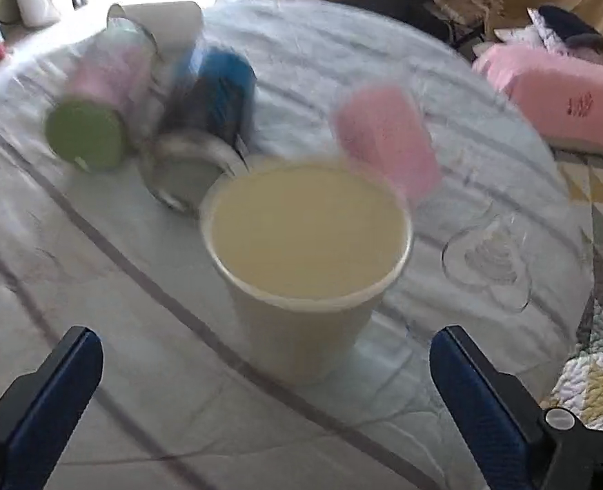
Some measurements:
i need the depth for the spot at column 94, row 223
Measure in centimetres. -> roughly 24.9 centimetres
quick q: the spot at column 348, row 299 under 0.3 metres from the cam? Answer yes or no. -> yes
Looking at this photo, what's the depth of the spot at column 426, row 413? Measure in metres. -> roughly 0.192 metres
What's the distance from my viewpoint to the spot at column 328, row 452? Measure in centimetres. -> roughly 17.9 centimetres
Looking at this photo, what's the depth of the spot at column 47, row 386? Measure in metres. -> roughly 0.075 metres
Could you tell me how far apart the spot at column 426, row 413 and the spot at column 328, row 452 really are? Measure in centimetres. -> roughly 5.1 centimetres
